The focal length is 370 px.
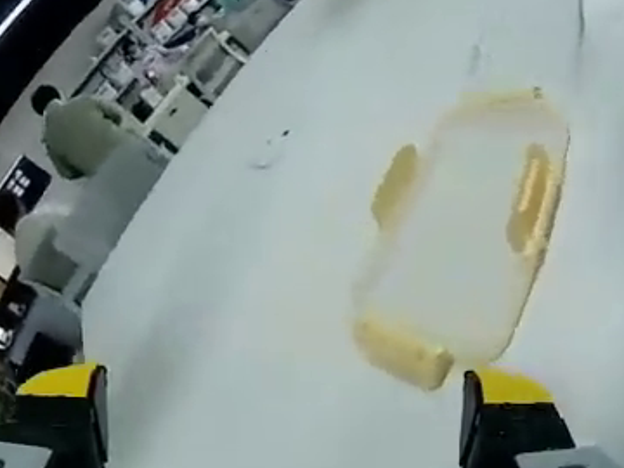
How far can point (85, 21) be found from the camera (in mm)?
4155

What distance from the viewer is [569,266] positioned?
0.152m

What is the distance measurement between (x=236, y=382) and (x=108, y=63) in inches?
226.76

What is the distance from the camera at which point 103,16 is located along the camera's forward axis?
4278 millimetres

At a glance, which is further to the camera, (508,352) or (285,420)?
(285,420)

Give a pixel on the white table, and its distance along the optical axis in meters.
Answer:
(259, 345), 0.287 meters

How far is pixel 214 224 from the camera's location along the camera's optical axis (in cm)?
49.0

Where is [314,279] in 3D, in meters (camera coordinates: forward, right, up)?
(0.286, 0.002, -0.036)

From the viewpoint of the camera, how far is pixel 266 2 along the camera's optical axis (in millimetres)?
2478

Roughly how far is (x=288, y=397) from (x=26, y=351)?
4889mm

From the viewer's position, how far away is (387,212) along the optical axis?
234 millimetres

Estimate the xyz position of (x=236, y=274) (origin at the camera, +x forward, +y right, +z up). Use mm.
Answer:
(372, -77, -43)

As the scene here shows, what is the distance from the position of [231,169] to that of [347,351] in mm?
407

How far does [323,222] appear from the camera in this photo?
1.044 ft

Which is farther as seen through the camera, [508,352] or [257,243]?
[257,243]

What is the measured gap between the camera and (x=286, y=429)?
0.723ft

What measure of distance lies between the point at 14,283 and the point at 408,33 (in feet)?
19.159

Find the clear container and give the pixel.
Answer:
[456,241]

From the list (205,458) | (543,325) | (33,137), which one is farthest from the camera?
(33,137)
